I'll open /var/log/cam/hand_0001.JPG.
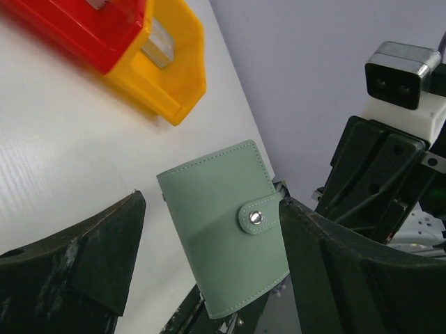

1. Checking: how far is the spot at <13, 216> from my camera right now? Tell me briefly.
Around 8.2 in.
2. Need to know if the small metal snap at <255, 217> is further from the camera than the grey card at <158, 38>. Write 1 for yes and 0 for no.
0
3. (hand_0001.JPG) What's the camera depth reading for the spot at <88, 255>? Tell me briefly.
Looks like 3.5 in.
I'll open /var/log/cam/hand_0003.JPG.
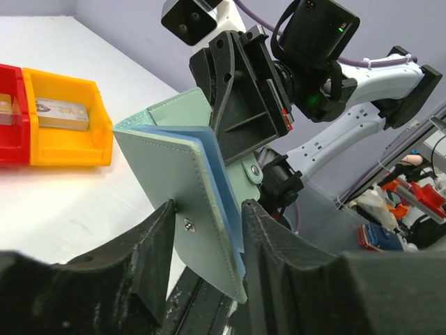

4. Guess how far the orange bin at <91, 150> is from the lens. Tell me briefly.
The orange bin at <91, 150> sits about 18.0 in away.
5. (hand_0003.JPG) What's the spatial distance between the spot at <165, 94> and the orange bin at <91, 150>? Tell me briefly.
It comes to 15.8 in.
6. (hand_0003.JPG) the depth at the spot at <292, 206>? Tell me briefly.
Somewhere near 29.0 in.
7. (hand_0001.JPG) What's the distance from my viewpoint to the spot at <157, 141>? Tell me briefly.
I'd estimate 15.2 in.
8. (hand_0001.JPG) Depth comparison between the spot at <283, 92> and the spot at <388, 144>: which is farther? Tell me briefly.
Probably the spot at <283, 92>.
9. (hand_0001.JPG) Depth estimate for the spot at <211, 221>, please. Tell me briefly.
Close to 7.1 in.
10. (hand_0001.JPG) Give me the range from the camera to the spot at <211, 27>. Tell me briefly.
About 27.7 in from the camera.
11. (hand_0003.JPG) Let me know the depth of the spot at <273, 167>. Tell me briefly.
Somewhere near 22.2 in.
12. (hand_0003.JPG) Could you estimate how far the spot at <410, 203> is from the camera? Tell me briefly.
Around 50.5 in.
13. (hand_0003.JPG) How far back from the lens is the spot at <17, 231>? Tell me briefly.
About 14.2 in.
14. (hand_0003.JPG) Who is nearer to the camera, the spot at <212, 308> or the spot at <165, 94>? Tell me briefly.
The spot at <212, 308>, I think.
